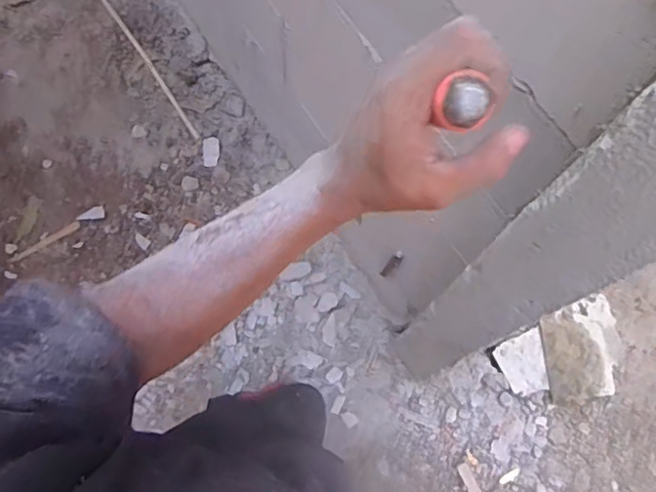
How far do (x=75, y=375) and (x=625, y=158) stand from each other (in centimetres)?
40.4

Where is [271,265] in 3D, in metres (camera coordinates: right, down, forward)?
(-0.039, 0.013, 0.399)

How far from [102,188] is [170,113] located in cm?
29.3

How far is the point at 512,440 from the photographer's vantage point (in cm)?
141.6

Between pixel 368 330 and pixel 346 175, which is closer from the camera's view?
pixel 346 175

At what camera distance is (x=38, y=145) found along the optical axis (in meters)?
1.668

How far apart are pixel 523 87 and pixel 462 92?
333mm

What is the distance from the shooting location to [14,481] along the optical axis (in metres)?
0.217

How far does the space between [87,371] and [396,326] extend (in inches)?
47.21

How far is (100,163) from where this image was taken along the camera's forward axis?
1653 millimetres

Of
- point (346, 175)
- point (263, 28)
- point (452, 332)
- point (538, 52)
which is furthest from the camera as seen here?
point (263, 28)

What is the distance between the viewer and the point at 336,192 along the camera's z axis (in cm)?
36.9

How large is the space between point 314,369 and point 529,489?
1.948 feet

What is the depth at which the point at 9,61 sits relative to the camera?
176.6 centimetres

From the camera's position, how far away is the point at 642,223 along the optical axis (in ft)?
1.491

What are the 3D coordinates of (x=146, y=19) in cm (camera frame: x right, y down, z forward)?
(-55.8, -69.9, 176.5)

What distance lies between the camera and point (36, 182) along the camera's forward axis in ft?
5.360

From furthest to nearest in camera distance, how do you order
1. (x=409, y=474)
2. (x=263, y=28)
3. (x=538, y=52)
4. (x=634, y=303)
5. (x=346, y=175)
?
(x=634, y=303) > (x=409, y=474) > (x=263, y=28) > (x=538, y=52) > (x=346, y=175)

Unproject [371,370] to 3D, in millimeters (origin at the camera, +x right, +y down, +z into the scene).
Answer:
(112, 320, 1472)

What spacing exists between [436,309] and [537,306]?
0.311 meters

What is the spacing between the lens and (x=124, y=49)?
174.5 centimetres

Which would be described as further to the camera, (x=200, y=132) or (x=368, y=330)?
(x=200, y=132)

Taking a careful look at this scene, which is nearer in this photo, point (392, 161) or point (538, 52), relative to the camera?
point (392, 161)
